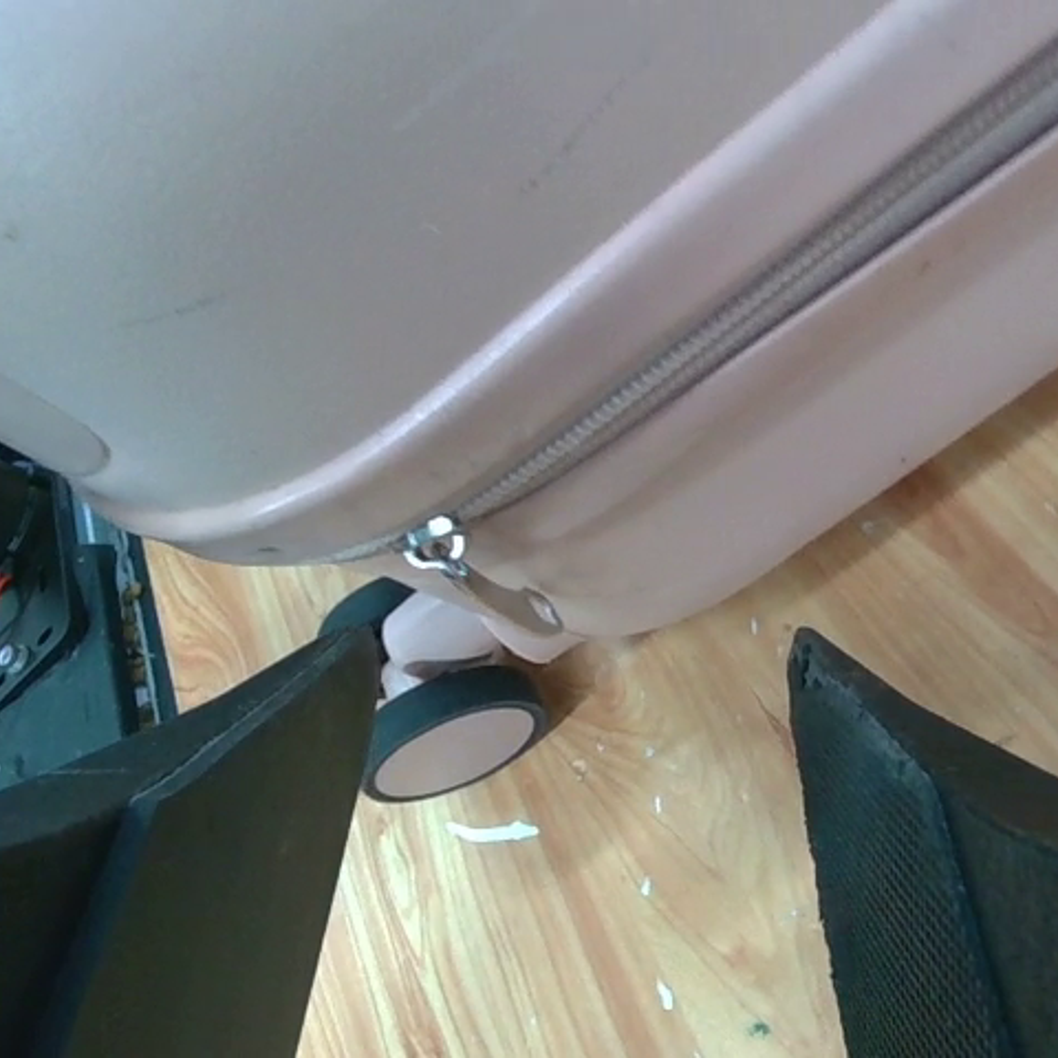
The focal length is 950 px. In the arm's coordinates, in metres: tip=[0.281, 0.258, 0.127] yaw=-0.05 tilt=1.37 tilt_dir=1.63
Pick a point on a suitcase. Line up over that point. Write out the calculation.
Suitcase: pixel (492, 298)
Spot straight below the gripper: (804, 781)
Gap right in the picture ≈ 0.017 m (as if seen from straight overhead; perspective puts the point's pixel left of the landing spot)
Gap up in the picture ≈ 0.026 m
Picture right, in the arm's axes = (cos(yaw), sin(yaw)) = (cos(-0.05), sin(-0.05)) = (0.999, -0.050)
Picture up, in the arm's axes = (-sin(yaw), cos(yaw)) = (0.050, 0.999)
Move = gap right × picture right + gap up × picture up = 0.017 × (0.999, -0.050) + 0.026 × (0.050, 0.999) = (0.018, 0.025) m
New position = tip + move = (0.281, 0.258) + (0.018, 0.025) = (0.299, 0.283) m
Length of the move = √(0.018² + 0.025²) = 0.031 m
Lined up before the move (within 0.02 m)? 0.031 ≥ 0.02, so no
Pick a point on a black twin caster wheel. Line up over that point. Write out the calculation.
Black twin caster wheel: pixel (466, 721)
Spot straight below the gripper: (804, 781)
Gap right in the picture ≈ -0.080 m
Gap up in the picture ≈ 0.017 m
Picture right, in the arm's axes = (cos(yaw), sin(yaw)) = (cos(-0.05), sin(-0.05)) = (0.999, -0.050)
Picture up, in the arm's axes = (-sin(yaw), cos(yaw)) = (0.050, 0.999)
Move = gap right × picture right + gap up × picture up = -0.080 × (0.999, -0.050) + 0.017 × (0.050, 0.999) = (-0.079, 0.021) m
New position = tip + move = (0.281, 0.258) + (-0.079, 0.021) = (0.202, 0.279) m
Length of the move = √((-0.079)² + 0.021²) = 0.082 m
Lined up before the move (within 0.02 m)? 0.082 ≥ 0.02, so no
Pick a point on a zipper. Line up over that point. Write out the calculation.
Zipper: pixel (1056, 67)
Spot straight below the gripper: (804, 781)
Gap right in the picture ≈ 0.084 m
Gap up in the picture ≈ 0.058 m
Picture right, in the arm's axes = (cos(yaw), sin(yaw)) = (cos(-0.05), sin(-0.05)) = (0.999, -0.050)
Picture up, in the arm's axes = (-sin(yaw), cos(yaw)) = (0.050, 0.999)
Move = gap right × picture right + gap up × picture up = 0.084 × (0.999, -0.050) + 0.058 × (0.050, 0.999) = (0.087, 0.054) m
New position = tip + move = (0.281, 0.258) + (0.087, 0.054) = (0.368, 0.312) m
Length of the move = √(0.087² + 0.054²) = 0.102 m
Lined up before the move (within 0.02 m)? 0.102 ≥ 0.02, so no
